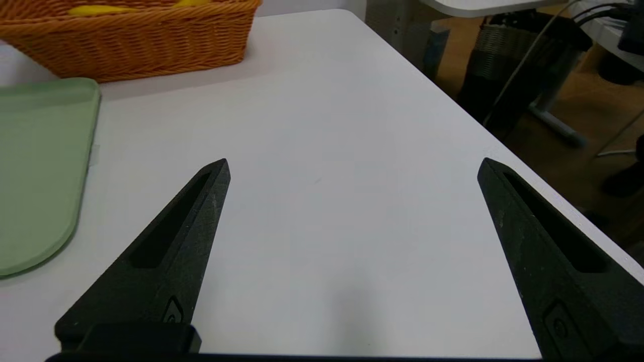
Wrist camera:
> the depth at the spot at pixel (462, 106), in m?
1.612 m
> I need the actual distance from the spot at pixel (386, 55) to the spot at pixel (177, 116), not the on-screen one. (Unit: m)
0.300 m
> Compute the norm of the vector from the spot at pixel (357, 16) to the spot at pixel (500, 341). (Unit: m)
0.606 m
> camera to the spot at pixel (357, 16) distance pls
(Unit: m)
0.634 m
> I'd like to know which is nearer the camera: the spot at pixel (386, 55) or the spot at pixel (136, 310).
the spot at pixel (136, 310)
